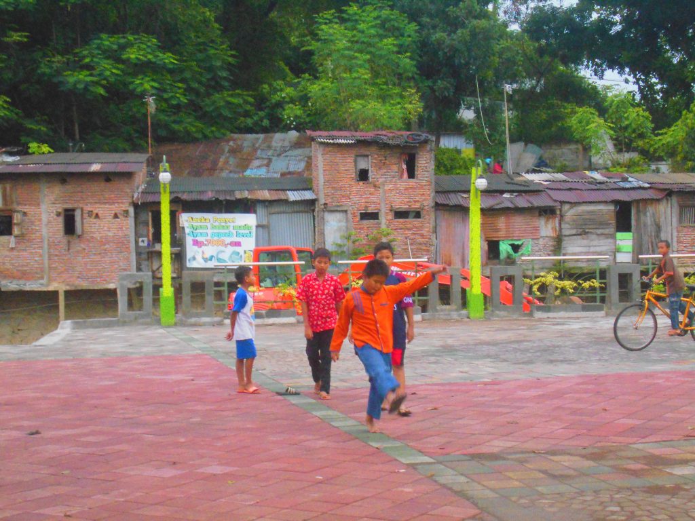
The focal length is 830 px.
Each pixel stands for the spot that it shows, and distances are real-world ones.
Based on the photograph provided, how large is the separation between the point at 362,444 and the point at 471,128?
29654 millimetres

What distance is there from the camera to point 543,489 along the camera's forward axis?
5020 mm

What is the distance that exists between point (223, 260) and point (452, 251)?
7.45m

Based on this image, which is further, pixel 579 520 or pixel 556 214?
pixel 556 214

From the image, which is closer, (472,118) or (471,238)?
(471,238)

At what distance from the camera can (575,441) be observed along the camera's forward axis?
625cm

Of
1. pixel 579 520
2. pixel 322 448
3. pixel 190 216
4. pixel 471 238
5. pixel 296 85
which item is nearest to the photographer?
pixel 579 520

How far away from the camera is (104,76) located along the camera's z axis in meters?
27.5

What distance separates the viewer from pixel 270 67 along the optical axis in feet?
117

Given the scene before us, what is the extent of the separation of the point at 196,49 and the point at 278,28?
17.1 ft

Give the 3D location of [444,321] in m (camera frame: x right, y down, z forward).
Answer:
(2.01, 1.27, 17.20)

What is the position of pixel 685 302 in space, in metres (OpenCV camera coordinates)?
(5.05, 0.64, 12.41)

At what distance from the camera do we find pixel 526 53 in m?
37.9

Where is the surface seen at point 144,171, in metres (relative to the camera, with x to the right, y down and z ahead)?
(-6.60, -2.90, 26.92)

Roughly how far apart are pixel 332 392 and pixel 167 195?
9992 mm

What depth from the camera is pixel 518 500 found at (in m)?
4.78

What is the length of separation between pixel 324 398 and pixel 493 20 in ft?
89.8

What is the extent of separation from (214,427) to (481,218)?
2144 centimetres

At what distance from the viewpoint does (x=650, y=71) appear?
117ft

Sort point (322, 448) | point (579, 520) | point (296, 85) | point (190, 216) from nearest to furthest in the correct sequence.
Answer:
point (579, 520), point (322, 448), point (190, 216), point (296, 85)

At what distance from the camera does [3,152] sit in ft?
88.0

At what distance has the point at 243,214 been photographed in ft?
85.0

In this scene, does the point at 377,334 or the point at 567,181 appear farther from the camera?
the point at 567,181
